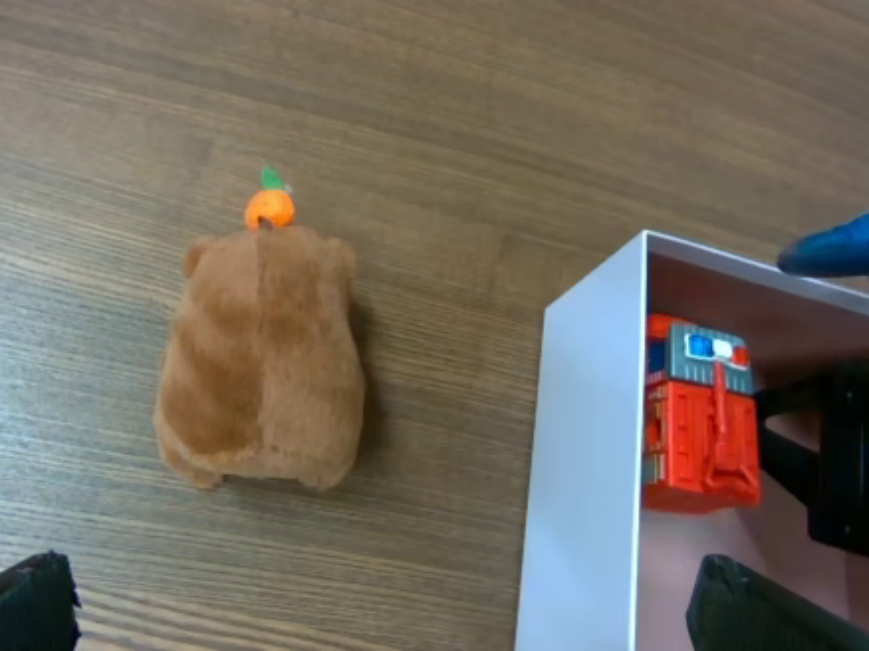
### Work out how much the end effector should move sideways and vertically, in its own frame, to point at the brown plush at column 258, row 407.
It's 0.043 meters left and 0.039 meters down.

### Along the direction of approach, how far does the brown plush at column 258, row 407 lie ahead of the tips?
The brown plush at column 258, row 407 is 0.119 meters ahead.

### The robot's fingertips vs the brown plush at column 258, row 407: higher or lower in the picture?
In the picture, the robot's fingertips appear lower than the brown plush at column 258, row 407.

